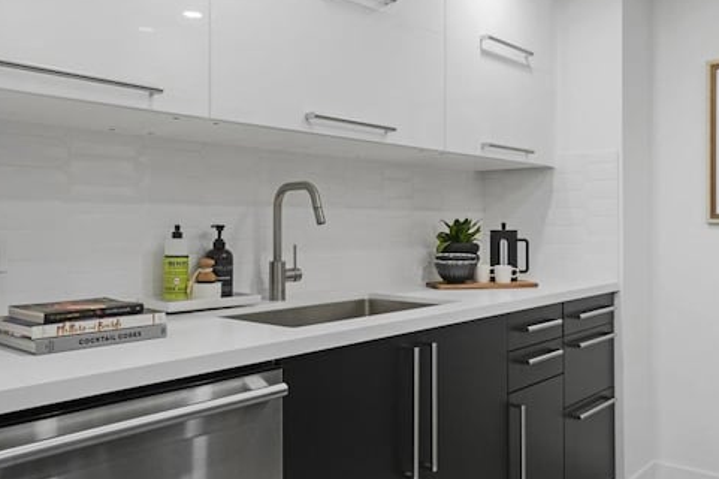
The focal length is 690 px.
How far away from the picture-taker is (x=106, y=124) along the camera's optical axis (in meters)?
1.86

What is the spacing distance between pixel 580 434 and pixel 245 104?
6.03 feet

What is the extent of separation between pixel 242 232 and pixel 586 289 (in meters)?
1.37

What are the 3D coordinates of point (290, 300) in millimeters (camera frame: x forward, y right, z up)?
(2379, -235, -207)

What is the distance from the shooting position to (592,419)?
9.09 ft

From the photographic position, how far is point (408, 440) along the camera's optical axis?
1.85 metres

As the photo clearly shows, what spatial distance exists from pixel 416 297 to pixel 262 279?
55 cm

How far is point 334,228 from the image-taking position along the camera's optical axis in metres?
2.65

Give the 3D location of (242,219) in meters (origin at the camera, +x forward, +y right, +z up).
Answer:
(2.34, -0.39, 0.07)

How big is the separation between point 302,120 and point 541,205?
1637 mm

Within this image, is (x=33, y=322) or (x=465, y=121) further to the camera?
(x=465, y=121)

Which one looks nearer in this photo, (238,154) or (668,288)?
(238,154)

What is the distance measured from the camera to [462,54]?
8.44 ft

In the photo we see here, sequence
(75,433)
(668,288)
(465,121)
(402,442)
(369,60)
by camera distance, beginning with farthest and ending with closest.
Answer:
(668,288) → (465,121) → (369,60) → (402,442) → (75,433)

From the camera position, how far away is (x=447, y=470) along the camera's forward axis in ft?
6.56

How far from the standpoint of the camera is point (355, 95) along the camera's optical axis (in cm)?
213

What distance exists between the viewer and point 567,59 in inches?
124

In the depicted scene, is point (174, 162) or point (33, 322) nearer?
point (33, 322)

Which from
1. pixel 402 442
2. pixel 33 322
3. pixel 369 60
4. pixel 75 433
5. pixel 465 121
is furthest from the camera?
pixel 465 121

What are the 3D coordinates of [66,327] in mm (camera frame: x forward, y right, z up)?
(1392, -578, -173)

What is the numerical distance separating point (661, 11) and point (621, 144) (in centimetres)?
76

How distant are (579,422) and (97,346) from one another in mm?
1925

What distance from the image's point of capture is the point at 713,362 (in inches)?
121
